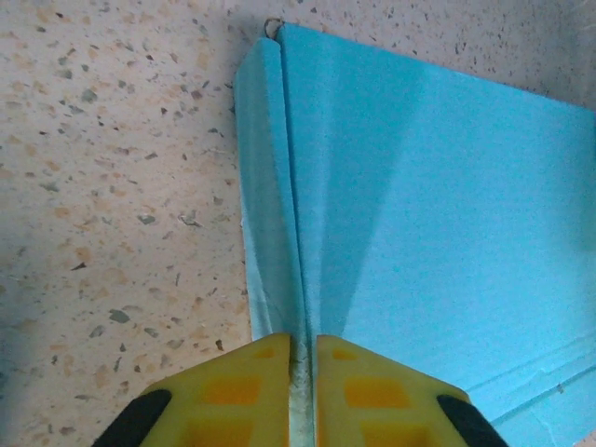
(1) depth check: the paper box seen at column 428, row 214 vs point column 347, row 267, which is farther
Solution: the paper box seen at column 428, row 214
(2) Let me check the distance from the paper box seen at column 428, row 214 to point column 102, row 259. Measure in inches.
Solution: 4.4in
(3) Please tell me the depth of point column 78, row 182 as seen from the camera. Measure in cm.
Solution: 9.1cm
